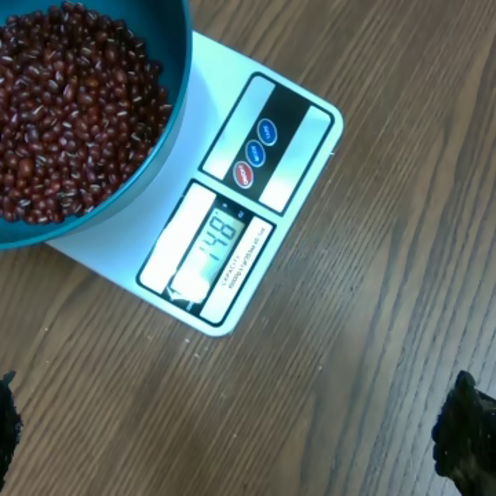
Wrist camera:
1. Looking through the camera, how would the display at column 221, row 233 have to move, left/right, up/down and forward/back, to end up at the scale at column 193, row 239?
left 0.6 in, down 0.1 in, back 0.0 in
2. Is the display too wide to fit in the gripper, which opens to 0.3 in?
yes
